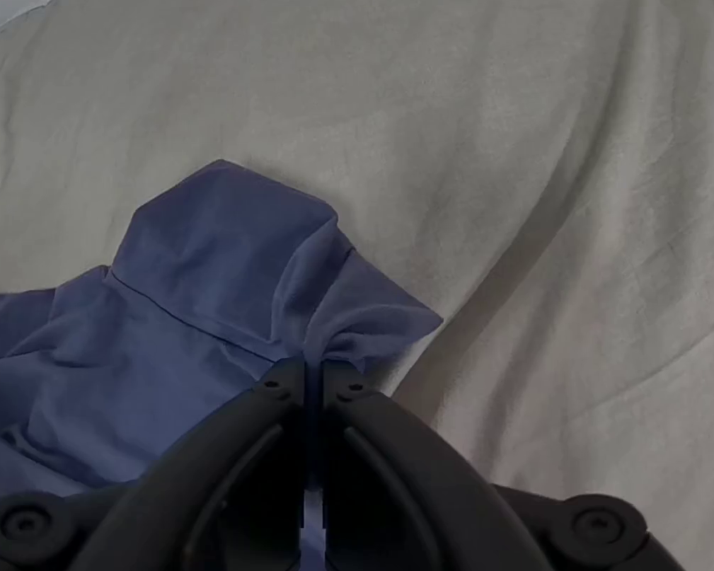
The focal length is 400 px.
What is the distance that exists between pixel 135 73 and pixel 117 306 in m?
0.239

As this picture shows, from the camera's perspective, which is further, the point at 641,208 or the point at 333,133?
the point at 333,133

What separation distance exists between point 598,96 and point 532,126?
0.052m

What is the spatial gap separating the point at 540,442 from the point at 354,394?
0.365 ft

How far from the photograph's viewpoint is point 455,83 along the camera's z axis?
0.223 m

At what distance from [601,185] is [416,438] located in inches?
6.88

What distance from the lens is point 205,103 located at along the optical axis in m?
0.258

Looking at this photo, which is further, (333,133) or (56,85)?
(56,85)

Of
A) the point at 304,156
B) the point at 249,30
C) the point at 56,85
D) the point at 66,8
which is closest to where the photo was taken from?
the point at 304,156

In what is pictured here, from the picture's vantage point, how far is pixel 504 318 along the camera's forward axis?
0.585ft

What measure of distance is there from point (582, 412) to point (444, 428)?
0.061 m

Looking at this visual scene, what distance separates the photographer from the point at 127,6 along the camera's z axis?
14.15 inches

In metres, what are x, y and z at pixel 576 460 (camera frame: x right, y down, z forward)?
(0.096, 0.082, 0.155)

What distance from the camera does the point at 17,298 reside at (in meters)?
0.228

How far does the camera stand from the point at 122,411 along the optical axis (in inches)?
7.24

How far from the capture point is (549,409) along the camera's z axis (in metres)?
0.162

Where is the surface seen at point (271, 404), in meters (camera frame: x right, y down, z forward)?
(-0.019, 0.028, 0.090)

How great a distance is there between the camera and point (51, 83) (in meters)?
0.329

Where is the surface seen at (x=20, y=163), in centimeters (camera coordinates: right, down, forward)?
(-33.1, -10.1, 28.8)

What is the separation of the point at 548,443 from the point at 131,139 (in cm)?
32.9

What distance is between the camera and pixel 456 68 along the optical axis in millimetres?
227

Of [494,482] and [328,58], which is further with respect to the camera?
[328,58]

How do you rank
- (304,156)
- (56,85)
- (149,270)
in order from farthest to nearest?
1. (56,85)
2. (304,156)
3. (149,270)
